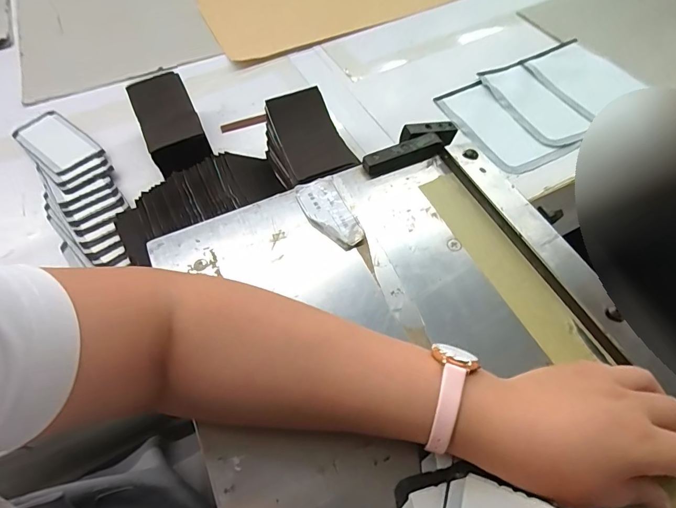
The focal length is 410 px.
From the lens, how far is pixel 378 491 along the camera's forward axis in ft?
0.832

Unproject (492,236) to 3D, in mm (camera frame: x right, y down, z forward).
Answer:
(134, -15, 355)

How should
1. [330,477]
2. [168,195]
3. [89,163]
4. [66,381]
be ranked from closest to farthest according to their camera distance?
1. [66,381]
2. [330,477]
3. [168,195]
4. [89,163]

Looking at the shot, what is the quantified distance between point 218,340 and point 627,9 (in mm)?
985

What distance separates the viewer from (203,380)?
22.9cm

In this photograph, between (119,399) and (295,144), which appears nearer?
(119,399)

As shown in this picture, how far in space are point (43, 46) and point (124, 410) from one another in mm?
912

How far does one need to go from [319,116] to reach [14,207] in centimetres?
43.7

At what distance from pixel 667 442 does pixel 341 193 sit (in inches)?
11.17

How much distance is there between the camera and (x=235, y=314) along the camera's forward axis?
0.247 metres

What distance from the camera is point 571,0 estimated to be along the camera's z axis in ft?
2.597

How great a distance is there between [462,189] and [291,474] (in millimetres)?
279

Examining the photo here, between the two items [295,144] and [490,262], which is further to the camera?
[295,144]

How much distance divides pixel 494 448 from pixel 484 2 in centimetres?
81.6

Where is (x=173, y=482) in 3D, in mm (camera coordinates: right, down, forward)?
(-150, 207, 373)

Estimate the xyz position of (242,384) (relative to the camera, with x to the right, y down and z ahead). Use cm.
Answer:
(-5.3, 7.3, 22.9)

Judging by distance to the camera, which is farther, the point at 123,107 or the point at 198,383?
the point at 123,107

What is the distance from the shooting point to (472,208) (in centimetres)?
37.1

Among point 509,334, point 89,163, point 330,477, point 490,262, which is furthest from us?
point 89,163

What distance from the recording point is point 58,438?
0.414 meters

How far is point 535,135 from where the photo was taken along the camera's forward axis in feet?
1.927

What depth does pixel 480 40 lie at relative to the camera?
76.0 cm

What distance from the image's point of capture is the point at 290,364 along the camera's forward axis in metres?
0.233
